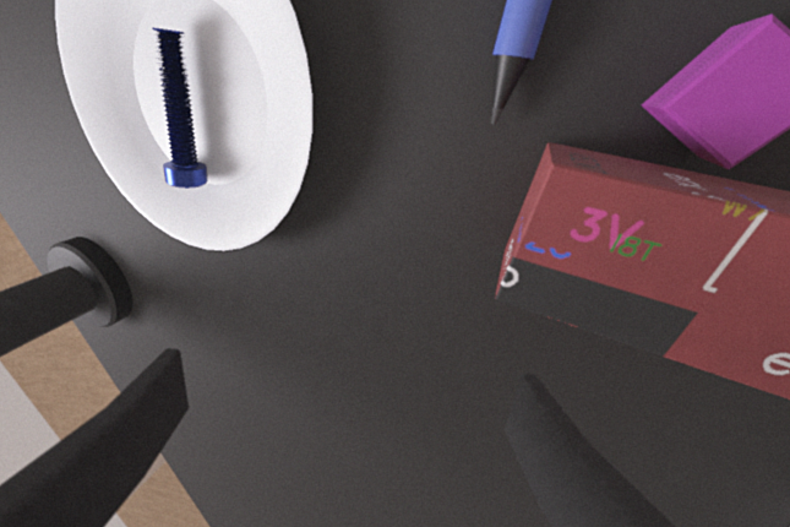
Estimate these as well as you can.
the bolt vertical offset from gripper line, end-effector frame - Up: 8.1 cm
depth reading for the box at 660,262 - 10.8 cm
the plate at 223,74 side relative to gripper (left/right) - Left
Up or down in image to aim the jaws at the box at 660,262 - Up
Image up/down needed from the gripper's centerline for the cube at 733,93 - Up
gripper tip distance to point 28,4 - 33.7 cm
